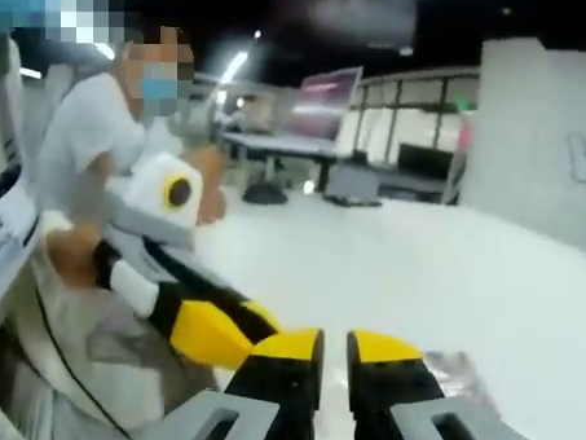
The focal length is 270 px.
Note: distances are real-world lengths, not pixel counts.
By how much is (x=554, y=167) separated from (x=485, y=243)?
2.297 m

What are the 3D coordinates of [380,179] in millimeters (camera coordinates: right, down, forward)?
(764, -353, 2291)

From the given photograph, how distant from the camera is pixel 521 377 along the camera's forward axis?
0.461 feet

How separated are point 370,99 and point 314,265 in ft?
16.544

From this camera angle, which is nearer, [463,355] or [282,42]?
[463,355]

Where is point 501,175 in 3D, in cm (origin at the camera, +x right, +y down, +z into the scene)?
(204.6, -42.2, 212.4)

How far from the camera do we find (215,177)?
503 mm

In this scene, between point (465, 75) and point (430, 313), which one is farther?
point (465, 75)

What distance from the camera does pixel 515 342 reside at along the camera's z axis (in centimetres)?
18.8

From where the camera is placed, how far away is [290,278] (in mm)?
285

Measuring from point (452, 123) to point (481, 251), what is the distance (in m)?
3.709

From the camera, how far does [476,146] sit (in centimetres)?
231.3

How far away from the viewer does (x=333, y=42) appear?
2.213 ft

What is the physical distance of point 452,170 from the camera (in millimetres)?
2475

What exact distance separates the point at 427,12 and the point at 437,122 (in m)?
1.747

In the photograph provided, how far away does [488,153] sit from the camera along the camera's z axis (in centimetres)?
221.5

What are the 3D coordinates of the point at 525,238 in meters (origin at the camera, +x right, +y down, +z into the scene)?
(0.772, 0.078, 0.676)

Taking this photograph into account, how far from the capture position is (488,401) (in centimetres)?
12.6

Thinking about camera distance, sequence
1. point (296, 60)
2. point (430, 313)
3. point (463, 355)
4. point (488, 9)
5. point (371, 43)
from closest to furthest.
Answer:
point (463, 355) < point (430, 313) < point (371, 43) < point (296, 60) < point (488, 9)

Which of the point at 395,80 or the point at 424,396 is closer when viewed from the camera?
the point at 424,396

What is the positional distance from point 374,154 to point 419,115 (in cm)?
109.9

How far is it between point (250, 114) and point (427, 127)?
3.396 m

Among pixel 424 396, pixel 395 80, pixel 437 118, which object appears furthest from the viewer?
pixel 395 80
